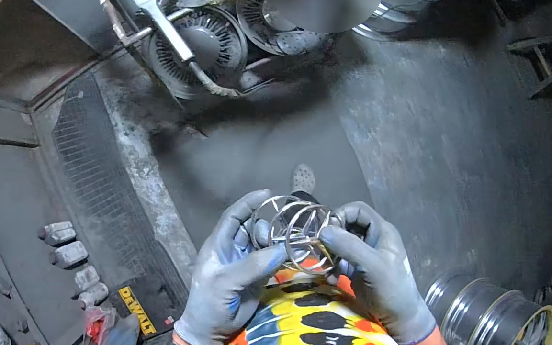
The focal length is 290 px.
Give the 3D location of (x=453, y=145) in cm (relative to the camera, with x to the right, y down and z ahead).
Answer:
(87.8, -16.8, 126.3)

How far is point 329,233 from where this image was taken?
0.283m

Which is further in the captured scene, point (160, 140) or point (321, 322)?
point (160, 140)

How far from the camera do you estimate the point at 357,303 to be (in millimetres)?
331

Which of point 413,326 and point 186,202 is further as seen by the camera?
point 186,202

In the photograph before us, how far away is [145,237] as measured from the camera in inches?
45.09

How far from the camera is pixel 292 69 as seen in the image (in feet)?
4.010

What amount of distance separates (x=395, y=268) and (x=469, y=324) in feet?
3.907

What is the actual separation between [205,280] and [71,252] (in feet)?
3.498

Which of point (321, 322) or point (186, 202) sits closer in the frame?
point (321, 322)

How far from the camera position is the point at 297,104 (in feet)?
4.027

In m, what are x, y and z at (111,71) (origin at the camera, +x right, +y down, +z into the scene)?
(-0.739, -0.509, 1.164)

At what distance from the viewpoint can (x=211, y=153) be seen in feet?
3.881

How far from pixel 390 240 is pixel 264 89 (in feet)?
3.350

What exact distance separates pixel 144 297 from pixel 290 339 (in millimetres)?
1079

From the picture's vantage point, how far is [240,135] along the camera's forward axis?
3.923 ft

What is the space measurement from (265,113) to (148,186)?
0.582 metres

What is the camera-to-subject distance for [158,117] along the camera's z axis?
3.872 ft

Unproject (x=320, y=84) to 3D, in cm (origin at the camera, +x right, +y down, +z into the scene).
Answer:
(20.1, -38.6, 124.0)

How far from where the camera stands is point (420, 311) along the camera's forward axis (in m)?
0.260

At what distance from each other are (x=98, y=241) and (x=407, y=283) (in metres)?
1.279
